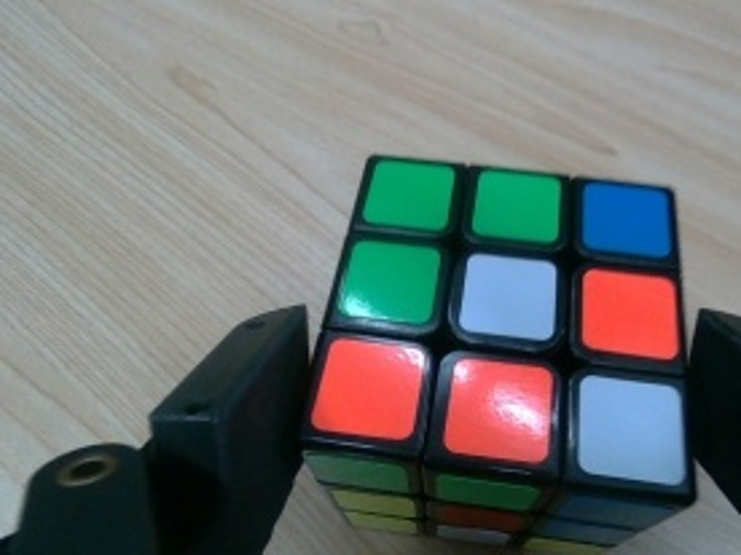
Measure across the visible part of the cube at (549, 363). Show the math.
Actual size ≈ 4.8 cm
Edges: (323, 336), (680, 379)
Size in pixels = √((680 − 323)² + (379 − 336)²) = 360 px
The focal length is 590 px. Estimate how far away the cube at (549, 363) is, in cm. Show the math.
Distance from the camera = focal length × actual size / size in pixels = 590 × 4.8 / 360 = 7.9 cm
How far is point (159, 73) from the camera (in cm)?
20.1
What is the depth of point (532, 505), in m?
0.079
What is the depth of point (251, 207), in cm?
17.2
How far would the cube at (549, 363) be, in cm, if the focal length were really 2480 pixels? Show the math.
Distance from the camera = focal length × actual size / size in pixels = 2480 × 4.8 / 360 = 33.1 cm
